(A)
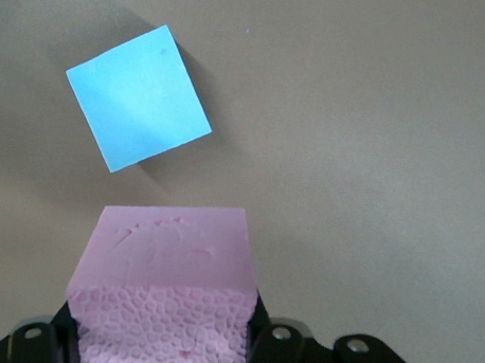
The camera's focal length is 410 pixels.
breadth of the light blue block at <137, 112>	5.9 cm.
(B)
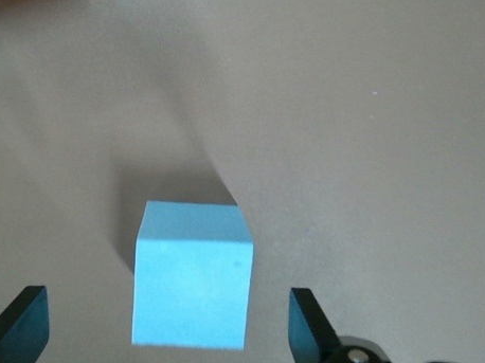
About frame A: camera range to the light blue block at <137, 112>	22.0 cm.
